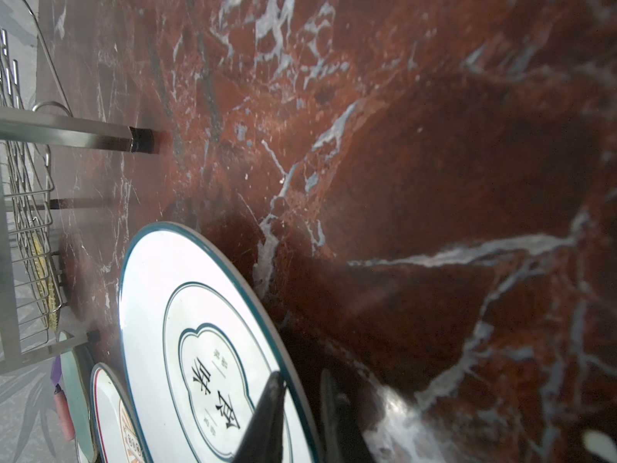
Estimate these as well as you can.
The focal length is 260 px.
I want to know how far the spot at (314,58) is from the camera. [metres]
0.096 m
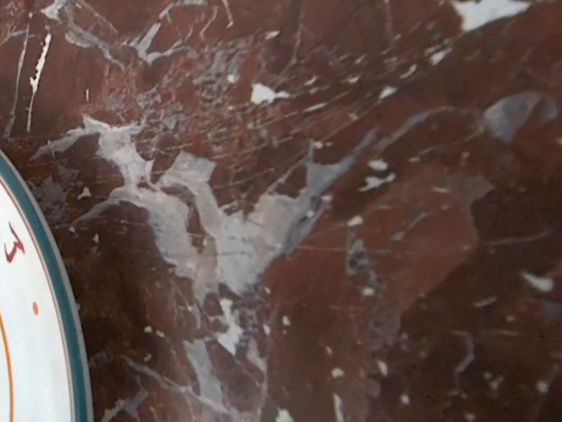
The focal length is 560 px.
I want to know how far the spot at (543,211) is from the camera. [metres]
0.141 m
